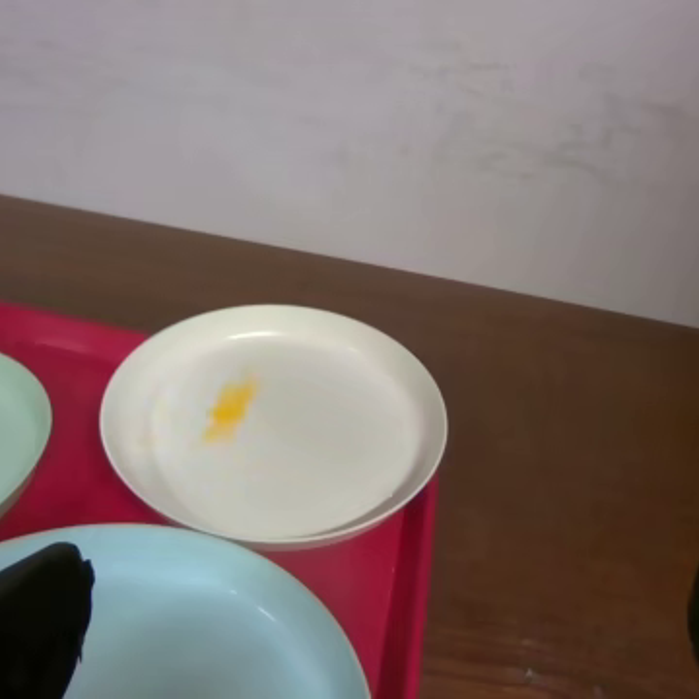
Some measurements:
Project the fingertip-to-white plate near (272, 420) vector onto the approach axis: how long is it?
243 mm
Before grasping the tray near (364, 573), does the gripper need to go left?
yes
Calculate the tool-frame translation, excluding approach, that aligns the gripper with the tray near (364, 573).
left by 12 mm, down by 147 mm
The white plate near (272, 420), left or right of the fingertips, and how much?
left by 68 mm
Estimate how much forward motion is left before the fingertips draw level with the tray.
152 mm
